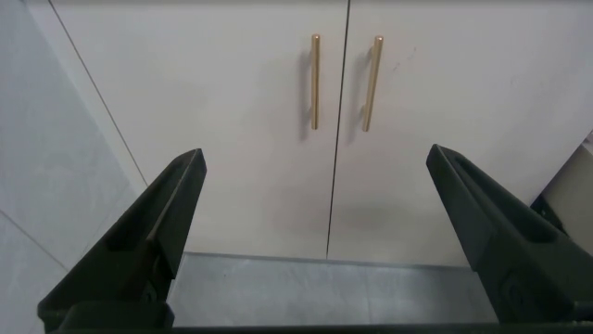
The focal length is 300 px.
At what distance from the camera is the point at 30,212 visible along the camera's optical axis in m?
0.419

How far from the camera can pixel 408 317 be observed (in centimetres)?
77.8

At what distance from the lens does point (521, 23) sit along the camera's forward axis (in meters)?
0.359

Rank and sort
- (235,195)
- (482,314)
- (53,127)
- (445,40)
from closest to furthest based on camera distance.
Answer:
(445,40)
(53,127)
(235,195)
(482,314)

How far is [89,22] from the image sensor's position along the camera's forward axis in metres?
0.390

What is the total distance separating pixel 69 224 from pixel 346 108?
0.478m

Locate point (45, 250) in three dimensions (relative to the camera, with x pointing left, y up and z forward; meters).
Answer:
(0.373, -0.122, 0.446)

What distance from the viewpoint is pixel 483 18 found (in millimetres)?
356

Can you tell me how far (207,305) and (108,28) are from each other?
69.4 cm

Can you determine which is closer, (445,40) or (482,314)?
(445,40)

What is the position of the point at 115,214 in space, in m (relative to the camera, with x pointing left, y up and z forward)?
(0.353, -0.088, 0.586)

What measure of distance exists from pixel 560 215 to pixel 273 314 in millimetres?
665

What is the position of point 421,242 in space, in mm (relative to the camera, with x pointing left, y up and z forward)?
(-291, -170, 699)

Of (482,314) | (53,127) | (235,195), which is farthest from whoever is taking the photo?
(482,314)

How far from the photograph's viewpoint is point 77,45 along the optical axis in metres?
0.413

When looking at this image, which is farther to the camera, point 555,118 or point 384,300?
point 384,300

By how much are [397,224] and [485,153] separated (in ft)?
0.763

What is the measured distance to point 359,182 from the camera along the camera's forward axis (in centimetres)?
56.8

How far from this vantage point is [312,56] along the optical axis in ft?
1.208

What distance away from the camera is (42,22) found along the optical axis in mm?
396

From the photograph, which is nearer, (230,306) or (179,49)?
(179,49)

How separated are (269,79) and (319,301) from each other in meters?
0.630

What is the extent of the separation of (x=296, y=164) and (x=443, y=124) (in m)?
0.249
